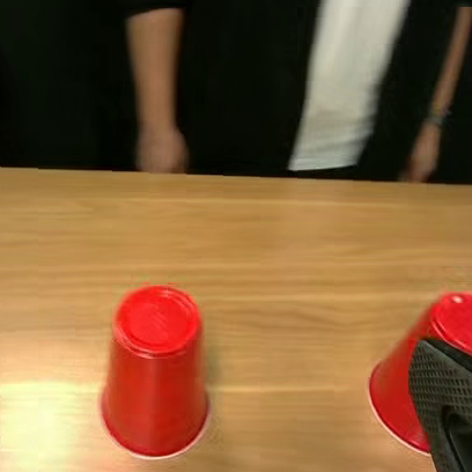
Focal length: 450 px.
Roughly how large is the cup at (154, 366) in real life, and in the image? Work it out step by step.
True size ≈ 13.7 cm
Opposite edges: (154, 286), (154, 457)
Size in pixels = 457 − 286 = 171 px
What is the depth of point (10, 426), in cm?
36.3
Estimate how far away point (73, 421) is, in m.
0.370
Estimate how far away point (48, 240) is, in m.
0.539
